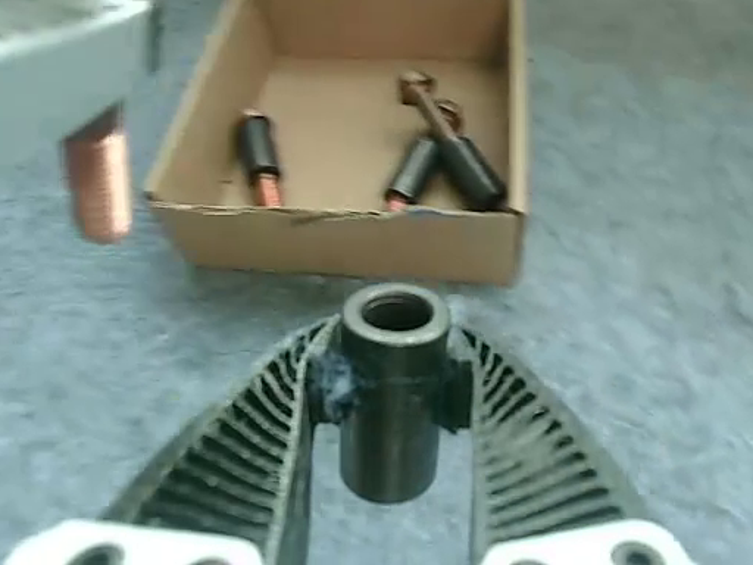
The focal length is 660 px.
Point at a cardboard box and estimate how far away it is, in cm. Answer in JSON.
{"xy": [315, 56], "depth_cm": 39.0}
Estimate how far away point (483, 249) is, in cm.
27.0
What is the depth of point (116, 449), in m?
0.254
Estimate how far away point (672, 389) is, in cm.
25.6
